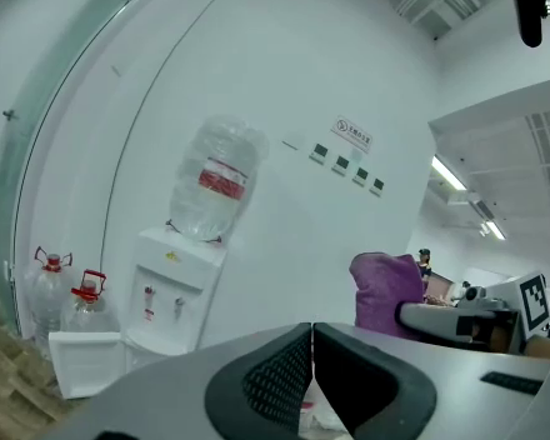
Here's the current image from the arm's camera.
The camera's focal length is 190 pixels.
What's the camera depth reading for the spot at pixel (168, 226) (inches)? 25.9 inches
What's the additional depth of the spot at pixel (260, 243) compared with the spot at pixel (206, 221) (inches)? 9.4 inches
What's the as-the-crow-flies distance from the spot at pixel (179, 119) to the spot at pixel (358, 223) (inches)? 40.4 inches
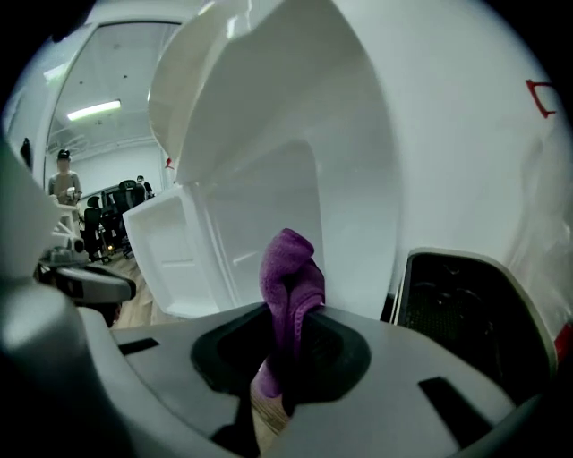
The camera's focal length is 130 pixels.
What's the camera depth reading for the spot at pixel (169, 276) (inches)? 12.5 inches
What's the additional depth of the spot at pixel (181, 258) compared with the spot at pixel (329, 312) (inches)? 8.7 inches
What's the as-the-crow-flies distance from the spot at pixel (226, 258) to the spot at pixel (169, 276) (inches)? 9.9 inches
